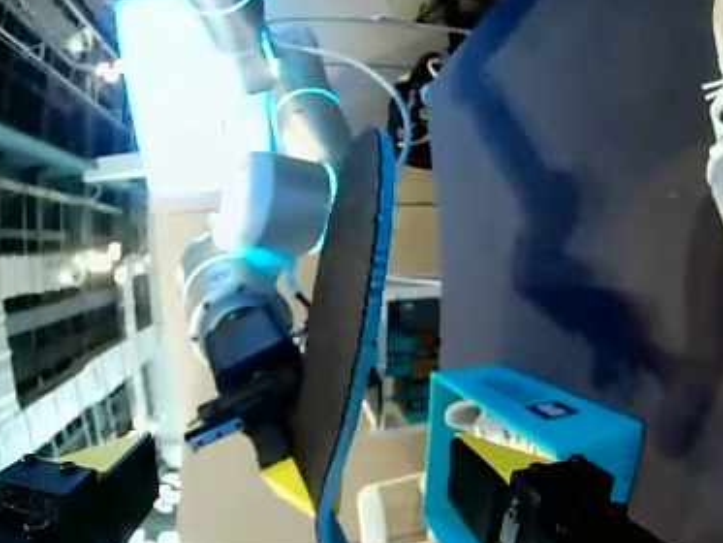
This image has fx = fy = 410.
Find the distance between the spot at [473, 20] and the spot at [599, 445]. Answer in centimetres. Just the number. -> 228
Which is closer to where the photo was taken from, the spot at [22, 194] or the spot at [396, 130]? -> spot at [396, 130]
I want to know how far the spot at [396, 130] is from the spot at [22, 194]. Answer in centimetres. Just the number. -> 549
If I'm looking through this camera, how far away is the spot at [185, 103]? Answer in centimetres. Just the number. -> 162
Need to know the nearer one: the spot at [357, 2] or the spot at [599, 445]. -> spot at [599, 445]
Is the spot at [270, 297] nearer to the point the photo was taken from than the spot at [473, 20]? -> yes
